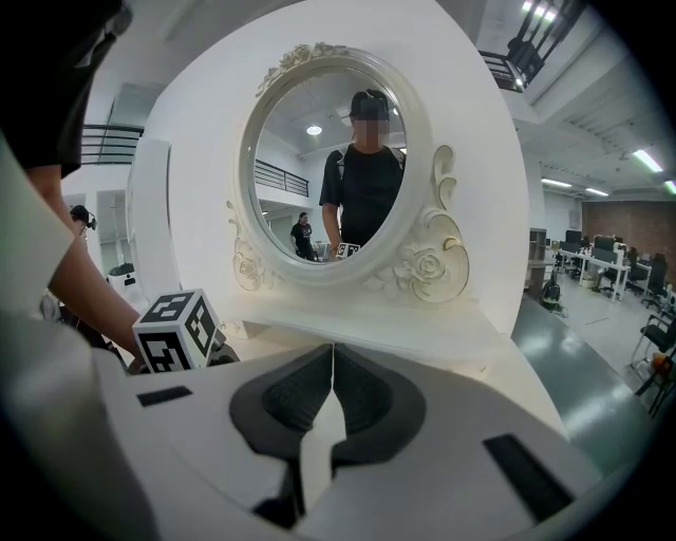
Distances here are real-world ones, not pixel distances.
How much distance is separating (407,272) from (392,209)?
124 mm

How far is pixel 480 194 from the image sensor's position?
9.01 inches

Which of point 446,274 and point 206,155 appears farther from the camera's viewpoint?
point 206,155

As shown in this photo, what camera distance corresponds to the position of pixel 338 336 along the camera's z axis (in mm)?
264

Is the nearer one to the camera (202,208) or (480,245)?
(480,245)

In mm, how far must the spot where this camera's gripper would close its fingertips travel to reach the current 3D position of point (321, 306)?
282

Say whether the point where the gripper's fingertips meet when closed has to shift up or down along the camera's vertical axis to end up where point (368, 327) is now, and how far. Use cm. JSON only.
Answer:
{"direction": "down", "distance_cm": 5.7}

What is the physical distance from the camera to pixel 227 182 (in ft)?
1.375

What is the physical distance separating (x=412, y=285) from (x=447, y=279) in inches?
2.70

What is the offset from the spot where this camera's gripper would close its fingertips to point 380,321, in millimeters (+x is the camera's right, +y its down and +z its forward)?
(89, 51, 185)

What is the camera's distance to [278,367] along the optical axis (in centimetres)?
6.5

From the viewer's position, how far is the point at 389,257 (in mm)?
303

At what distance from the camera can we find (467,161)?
220mm

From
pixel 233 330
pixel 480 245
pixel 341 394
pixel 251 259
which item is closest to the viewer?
pixel 341 394

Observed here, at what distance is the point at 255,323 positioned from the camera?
0.391 meters

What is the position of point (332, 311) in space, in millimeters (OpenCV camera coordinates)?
(-14, 101, 361)

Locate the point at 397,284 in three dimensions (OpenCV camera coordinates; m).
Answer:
(0.122, 0.035, 0.314)

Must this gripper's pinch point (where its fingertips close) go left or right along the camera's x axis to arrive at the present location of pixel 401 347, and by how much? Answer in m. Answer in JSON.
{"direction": "right", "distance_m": 0.103}

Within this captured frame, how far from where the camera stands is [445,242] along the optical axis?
10.24 inches

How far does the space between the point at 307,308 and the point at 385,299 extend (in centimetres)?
19.0

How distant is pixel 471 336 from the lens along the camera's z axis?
0.202 metres

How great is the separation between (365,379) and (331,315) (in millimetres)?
279

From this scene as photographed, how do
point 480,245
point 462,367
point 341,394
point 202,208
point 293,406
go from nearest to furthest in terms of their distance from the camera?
point 293,406 < point 341,394 < point 462,367 < point 480,245 < point 202,208

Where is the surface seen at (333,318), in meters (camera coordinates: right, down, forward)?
(-0.010, 0.107, 0.324)

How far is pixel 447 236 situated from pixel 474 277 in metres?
0.103

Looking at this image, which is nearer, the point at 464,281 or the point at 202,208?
the point at 464,281

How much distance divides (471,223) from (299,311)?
41.8cm
